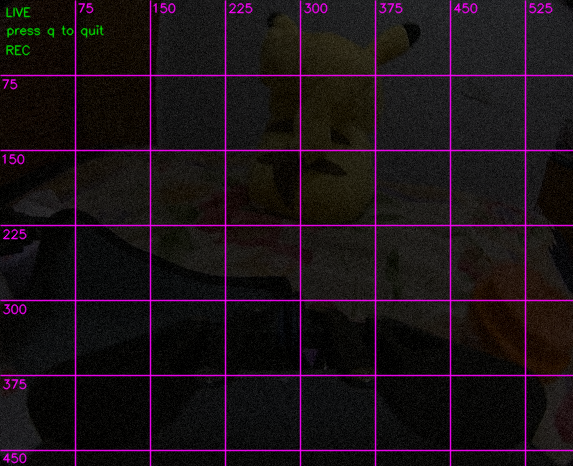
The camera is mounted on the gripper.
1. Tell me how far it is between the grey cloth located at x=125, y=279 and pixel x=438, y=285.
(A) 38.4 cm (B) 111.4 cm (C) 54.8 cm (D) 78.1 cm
A
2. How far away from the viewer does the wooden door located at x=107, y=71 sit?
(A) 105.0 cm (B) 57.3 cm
A
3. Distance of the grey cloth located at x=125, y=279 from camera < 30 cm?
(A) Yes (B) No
A
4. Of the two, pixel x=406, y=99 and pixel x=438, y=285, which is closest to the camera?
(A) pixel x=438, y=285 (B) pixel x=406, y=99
A
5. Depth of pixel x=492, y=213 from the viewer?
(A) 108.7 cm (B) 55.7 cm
B
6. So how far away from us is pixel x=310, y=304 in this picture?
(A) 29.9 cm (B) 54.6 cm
A
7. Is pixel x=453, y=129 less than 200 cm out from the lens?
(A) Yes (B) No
A
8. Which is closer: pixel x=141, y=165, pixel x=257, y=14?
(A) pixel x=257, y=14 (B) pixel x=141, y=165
B
